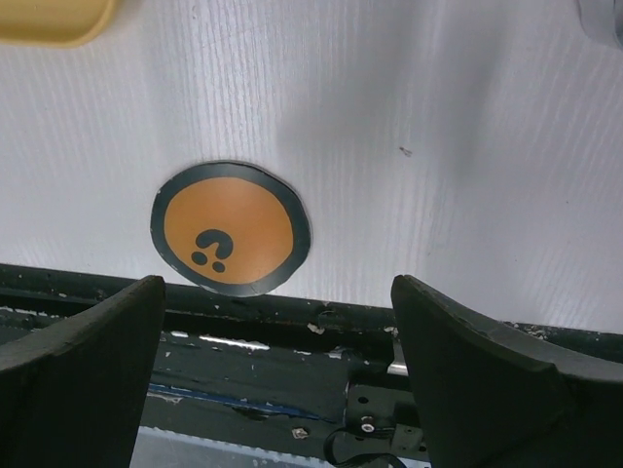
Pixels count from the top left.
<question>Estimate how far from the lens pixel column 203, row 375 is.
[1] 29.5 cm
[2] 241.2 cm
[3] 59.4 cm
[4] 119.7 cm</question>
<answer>[1] 29.5 cm</answer>
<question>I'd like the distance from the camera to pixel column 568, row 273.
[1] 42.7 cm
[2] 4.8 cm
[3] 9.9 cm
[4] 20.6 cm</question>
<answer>[4] 20.6 cm</answer>
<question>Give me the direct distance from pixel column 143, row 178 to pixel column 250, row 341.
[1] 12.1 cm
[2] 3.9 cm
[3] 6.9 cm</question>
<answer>[1] 12.1 cm</answer>
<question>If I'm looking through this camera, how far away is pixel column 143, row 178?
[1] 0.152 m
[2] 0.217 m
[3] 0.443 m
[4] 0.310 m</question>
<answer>[2] 0.217 m</answer>
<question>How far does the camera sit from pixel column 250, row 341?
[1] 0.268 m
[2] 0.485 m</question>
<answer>[1] 0.268 m</answer>
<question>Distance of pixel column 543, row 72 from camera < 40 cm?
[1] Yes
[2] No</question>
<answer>[1] Yes</answer>
